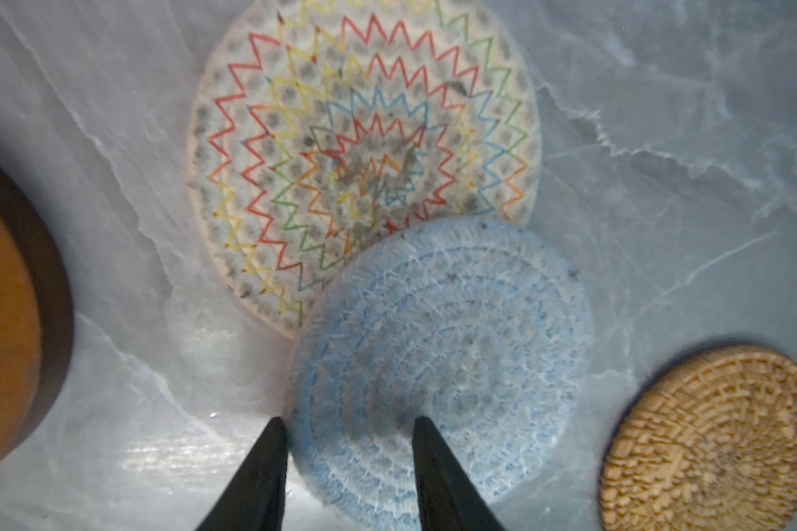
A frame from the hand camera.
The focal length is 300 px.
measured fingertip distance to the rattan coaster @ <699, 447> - 14.7 centimetres.
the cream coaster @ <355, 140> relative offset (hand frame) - 0.1 centimetres to the right; 7.7 centimetres up; 3.2 centimetres forward.
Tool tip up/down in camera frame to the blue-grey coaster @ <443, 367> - Up.
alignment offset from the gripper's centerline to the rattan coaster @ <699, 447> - 14.2 centimetres to the right; 3.3 centimetres down.
